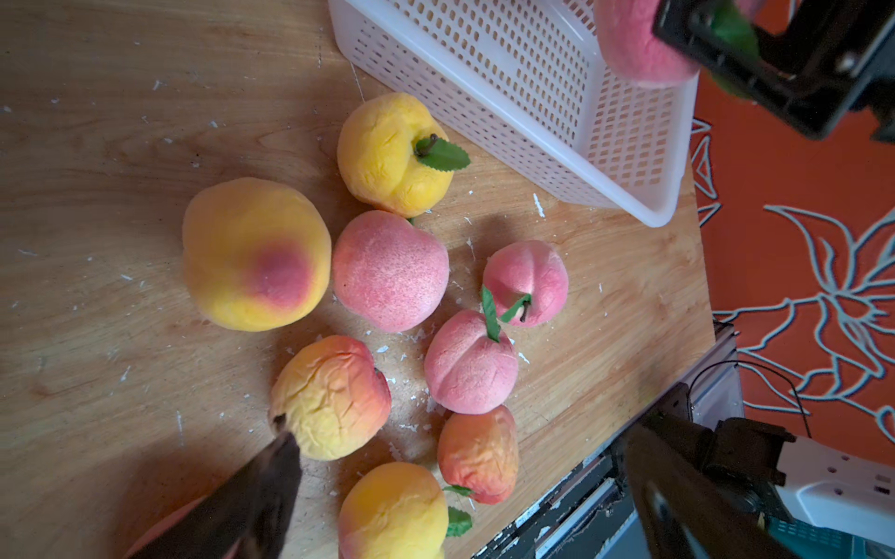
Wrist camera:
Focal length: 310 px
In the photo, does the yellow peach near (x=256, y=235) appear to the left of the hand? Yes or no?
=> Yes
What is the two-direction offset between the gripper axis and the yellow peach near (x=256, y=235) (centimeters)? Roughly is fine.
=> 9 centimeters to the left, 3 centimeters up
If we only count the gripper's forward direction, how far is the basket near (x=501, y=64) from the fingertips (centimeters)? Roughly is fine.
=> 31 centimeters
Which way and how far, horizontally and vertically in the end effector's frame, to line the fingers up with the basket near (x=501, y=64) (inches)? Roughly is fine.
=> 2 inches to the right, 5 inches up
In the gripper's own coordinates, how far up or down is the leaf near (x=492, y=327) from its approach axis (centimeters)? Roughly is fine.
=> 6 centimeters down
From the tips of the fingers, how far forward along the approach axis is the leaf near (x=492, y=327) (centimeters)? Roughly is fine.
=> 13 centimeters
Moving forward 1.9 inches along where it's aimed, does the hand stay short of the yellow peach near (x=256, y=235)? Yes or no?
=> Yes
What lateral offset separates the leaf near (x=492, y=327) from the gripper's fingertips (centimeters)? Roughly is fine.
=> 3 centimeters to the right
